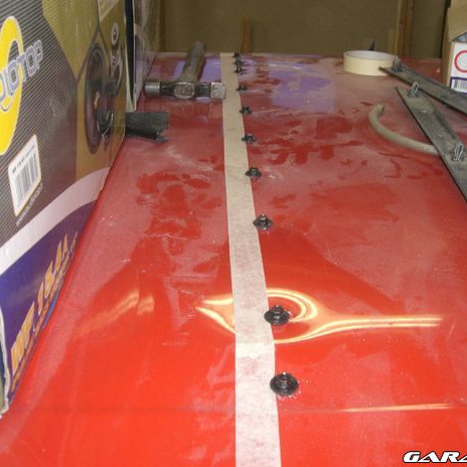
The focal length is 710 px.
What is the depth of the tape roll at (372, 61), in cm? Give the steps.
Opposite edges: (343, 57), (394, 61)
Real size ≈ 8.5 cm
Apparent size = √((394 − 343)² + (61 − 57)²) = 51 px
Distance = focal length × real size ÷ apparent size = 710 × 8.5 ÷ 51 = 118.3 cm
